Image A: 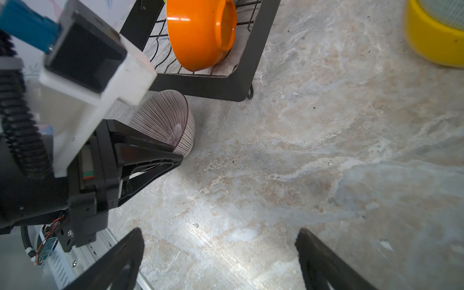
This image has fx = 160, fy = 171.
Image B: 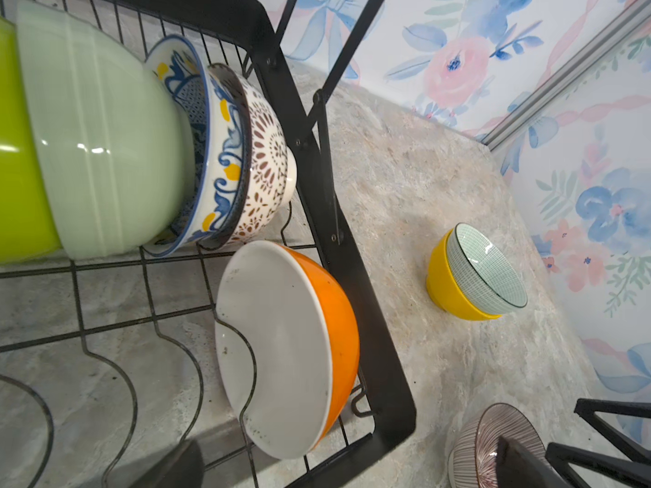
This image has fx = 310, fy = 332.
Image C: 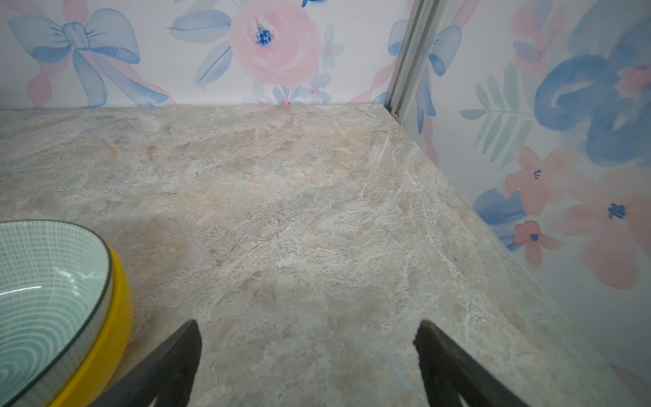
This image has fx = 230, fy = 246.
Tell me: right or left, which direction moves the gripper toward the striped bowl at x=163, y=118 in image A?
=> left
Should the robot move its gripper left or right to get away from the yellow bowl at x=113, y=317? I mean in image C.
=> right
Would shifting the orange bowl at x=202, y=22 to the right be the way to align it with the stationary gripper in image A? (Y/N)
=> Y
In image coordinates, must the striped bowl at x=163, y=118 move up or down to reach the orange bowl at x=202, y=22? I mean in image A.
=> up
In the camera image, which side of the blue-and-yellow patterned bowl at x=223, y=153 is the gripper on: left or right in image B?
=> right
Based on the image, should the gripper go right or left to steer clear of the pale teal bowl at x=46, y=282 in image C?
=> right
